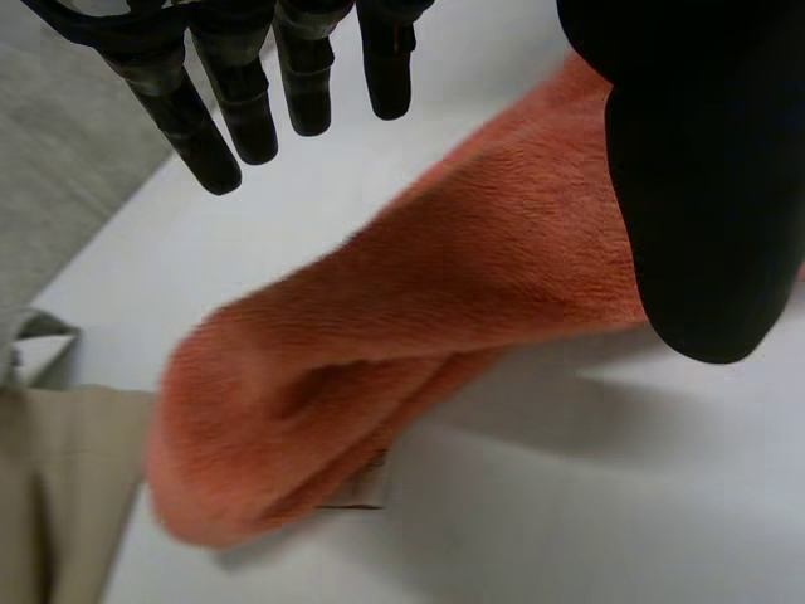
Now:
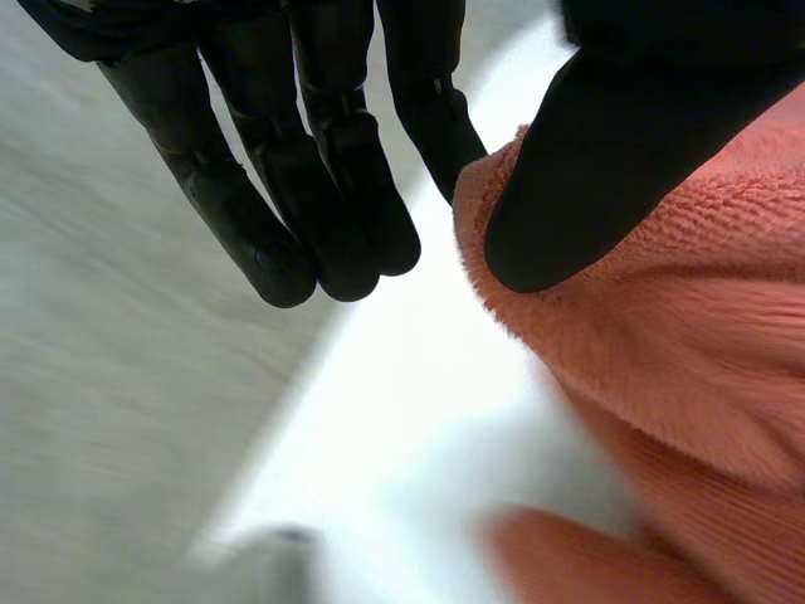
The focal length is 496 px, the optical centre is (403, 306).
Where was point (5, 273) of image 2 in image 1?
out of view
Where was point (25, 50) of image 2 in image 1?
out of view
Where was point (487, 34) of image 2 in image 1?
out of view
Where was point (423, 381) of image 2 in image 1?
[232, 204]
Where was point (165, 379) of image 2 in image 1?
out of view
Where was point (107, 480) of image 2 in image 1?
out of view
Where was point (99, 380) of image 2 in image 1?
out of view
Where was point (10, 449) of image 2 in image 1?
out of view
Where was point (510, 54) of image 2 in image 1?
out of view
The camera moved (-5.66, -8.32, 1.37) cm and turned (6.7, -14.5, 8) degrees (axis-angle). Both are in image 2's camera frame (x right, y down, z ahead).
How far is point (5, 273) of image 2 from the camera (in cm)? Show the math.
In image 1: out of view, so can't triangulate
Depth by eye ≈ 43.4 cm
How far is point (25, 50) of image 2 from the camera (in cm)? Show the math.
In image 1: out of view, so can't triangulate
Depth by eye ≈ 45.8 cm
